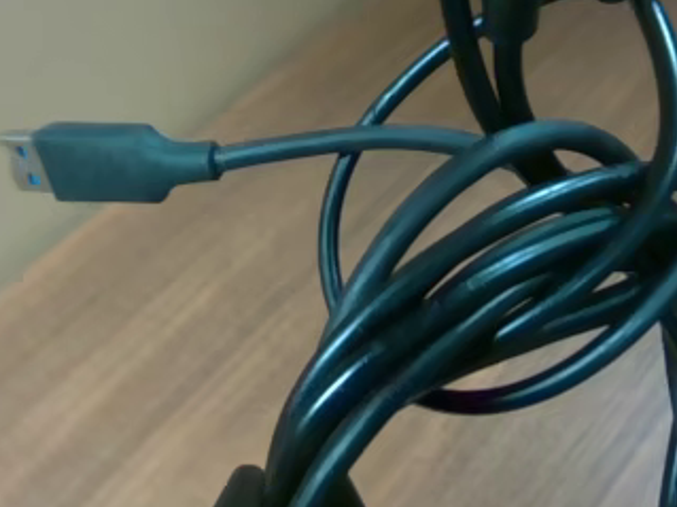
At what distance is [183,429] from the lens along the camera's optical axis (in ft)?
1.43

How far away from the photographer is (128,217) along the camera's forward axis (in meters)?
0.61

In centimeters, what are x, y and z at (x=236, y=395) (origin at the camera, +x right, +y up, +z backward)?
(-6.7, -9.3, -44.6)

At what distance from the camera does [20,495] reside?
0.43m

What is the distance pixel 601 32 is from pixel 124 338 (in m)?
0.49

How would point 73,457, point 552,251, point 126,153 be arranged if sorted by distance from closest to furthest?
point 552,251, point 126,153, point 73,457

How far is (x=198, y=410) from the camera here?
0.44 m

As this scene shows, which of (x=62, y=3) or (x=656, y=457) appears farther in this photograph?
(x=62, y=3)

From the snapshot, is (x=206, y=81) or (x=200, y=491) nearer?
(x=200, y=491)

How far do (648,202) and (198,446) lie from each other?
14.95 inches

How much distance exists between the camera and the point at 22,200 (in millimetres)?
578

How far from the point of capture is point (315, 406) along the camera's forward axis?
3.36 inches

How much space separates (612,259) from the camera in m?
0.09

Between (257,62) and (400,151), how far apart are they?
23.2 cm

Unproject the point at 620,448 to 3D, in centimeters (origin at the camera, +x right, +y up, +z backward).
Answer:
(14.8, -10.3, -36.9)

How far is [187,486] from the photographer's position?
40.8 cm

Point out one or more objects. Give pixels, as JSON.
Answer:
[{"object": "cables", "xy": [574, 278]}, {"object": "USB plug", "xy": [94, 162]}]

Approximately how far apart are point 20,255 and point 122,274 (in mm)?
115
